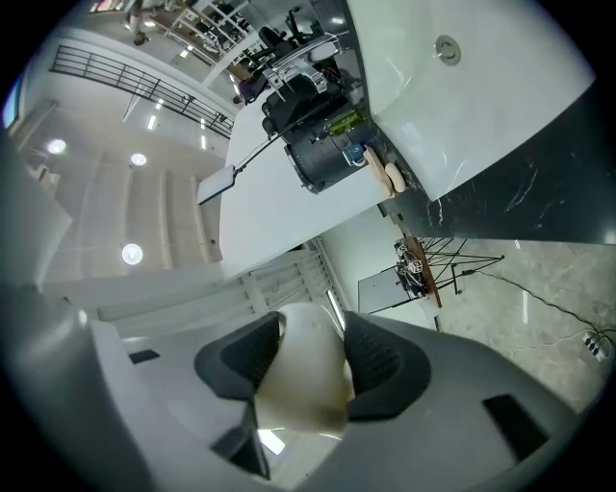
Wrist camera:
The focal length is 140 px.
Ranking the spot at pixel [181, 318] and the spot at pixel [375, 115] by depth, the farther comes out as the spot at pixel [181, 318].
A straight line from the spot at pixel [386, 219] to the spot at pixel [272, 130] would be 4.26 m long.
Of the spot at pixel [251, 142] and the spot at pixel [386, 219], the lower depth value goes to the spot at pixel [251, 142].
The depth of the spot at pixel [272, 130] is 1.38 m.
Ranking the spot at pixel [411, 201] and the spot at pixel [255, 141] by depth, the farther comes out as the spot at pixel [255, 141].
Measured in 3D, the distance from the spot at pixel [255, 141] to the spot at pixel [375, 115] is 2.96 m.
